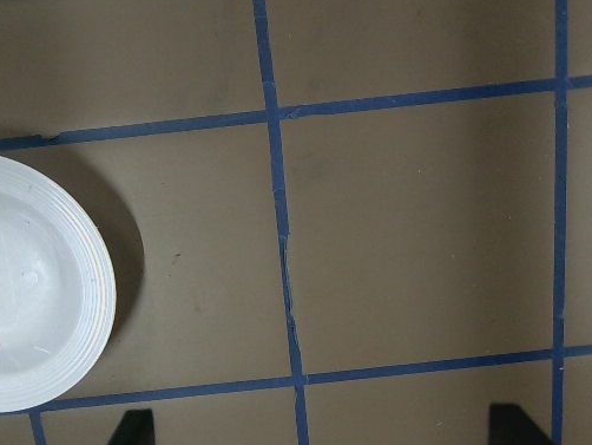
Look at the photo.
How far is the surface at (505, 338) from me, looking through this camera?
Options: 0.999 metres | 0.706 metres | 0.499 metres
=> 0.499 metres
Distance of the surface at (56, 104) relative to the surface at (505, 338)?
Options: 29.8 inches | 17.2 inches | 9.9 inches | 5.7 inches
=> 17.2 inches
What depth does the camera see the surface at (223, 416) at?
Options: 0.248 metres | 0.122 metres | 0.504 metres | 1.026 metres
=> 0.504 metres
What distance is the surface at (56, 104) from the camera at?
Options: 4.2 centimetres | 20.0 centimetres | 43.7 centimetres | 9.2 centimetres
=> 43.7 centimetres
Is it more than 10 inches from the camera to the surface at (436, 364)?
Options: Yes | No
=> Yes
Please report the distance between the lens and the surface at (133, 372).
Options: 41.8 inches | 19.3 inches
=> 19.3 inches
